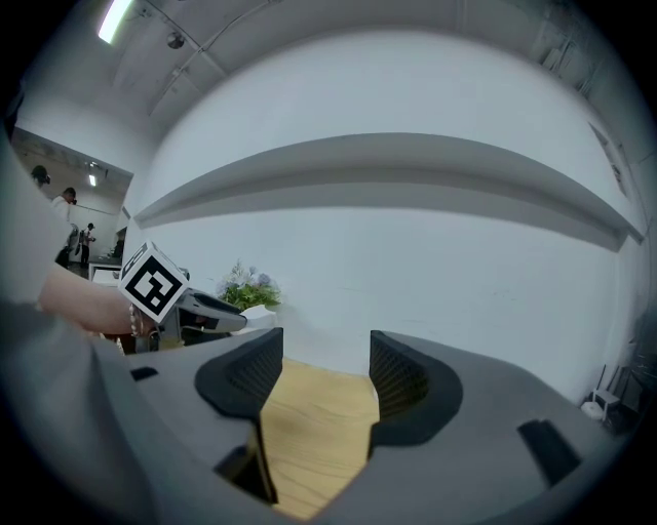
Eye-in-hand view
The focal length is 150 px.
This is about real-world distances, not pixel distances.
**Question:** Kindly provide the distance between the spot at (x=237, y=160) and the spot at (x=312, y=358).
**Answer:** Approximately 31.7 in

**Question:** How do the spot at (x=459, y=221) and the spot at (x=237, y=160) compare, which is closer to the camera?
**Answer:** The spot at (x=459, y=221)

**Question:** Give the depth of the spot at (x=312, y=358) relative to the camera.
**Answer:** Approximately 19.7 in

